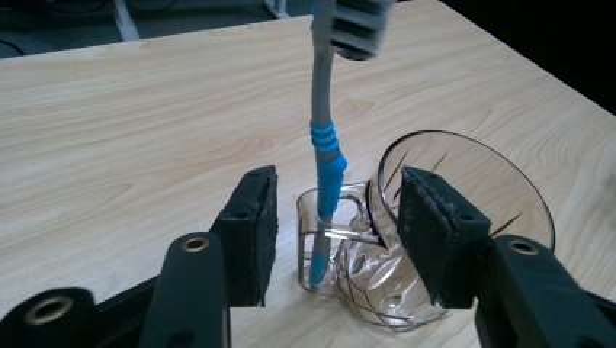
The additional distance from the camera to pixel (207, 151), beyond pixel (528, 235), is 0.111 metres.
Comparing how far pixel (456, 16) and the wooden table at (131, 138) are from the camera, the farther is pixel (456, 16).
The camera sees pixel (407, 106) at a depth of 0.329 metres.
